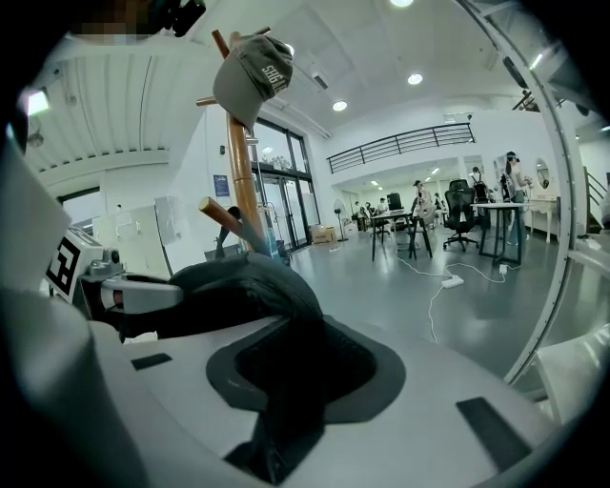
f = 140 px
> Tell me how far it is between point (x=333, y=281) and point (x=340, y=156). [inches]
216.6 inches.
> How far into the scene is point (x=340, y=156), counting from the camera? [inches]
211.6 inches.
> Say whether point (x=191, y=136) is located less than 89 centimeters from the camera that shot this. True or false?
False.
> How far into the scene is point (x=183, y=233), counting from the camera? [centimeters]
170.2 centimeters.
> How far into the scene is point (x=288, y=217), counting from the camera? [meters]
4.392 meters.
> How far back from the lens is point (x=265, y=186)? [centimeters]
372.6 centimeters.
